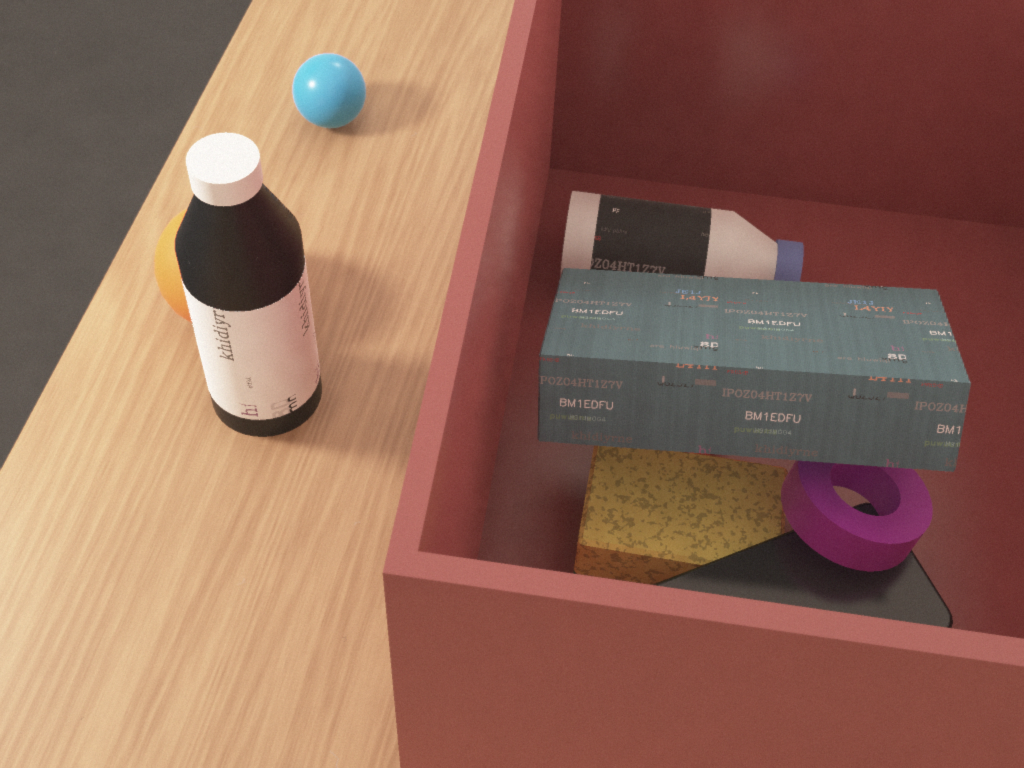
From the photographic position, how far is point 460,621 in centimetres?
40.3

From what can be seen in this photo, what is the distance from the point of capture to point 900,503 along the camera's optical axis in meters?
0.579

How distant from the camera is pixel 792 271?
0.700 meters

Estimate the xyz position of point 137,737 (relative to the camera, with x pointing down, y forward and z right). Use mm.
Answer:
(151, 583, -160)

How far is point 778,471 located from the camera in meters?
0.627

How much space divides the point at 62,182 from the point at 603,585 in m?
1.416

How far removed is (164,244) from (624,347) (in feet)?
0.861

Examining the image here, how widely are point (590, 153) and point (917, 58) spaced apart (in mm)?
185

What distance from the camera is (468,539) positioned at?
22.39 inches

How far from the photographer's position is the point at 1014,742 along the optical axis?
0.413m

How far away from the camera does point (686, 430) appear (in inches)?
21.55

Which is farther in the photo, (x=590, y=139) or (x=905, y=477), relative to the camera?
(x=590, y=139)

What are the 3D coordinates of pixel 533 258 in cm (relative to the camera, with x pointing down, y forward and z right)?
(-6.9, 75.0, 1.2)

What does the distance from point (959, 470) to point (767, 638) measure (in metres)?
0.329

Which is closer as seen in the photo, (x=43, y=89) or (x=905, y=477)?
(x=905, y=477)

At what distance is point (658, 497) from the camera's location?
616mm

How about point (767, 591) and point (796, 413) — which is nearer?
point (796, 413)
